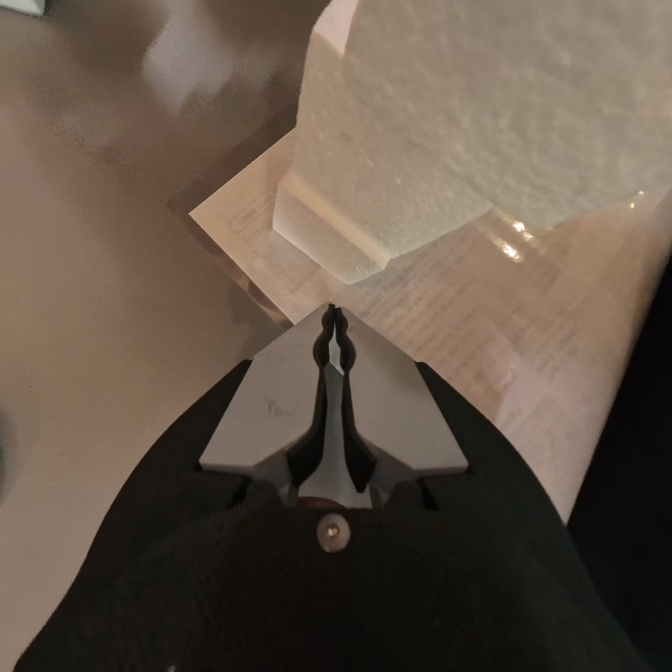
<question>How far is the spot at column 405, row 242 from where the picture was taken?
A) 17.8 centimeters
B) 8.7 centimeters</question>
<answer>B) 8.7 centimeters</answer>
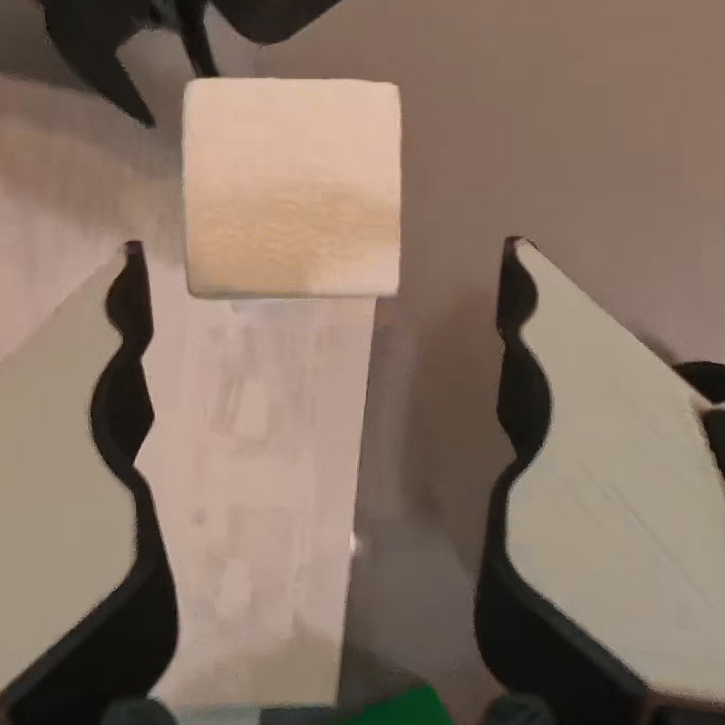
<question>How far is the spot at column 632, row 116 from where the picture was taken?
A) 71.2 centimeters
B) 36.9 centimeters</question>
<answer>B) 36.9 centimeters</answer>
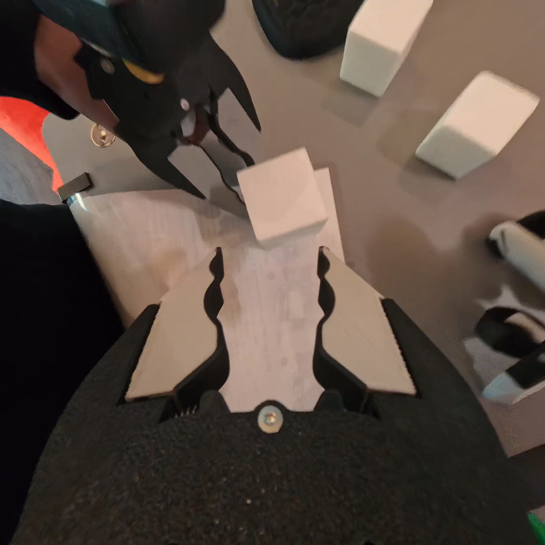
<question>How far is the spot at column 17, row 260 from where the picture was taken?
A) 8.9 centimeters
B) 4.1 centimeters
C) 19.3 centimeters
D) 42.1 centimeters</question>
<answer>C) 19.3 centimeters</answer>
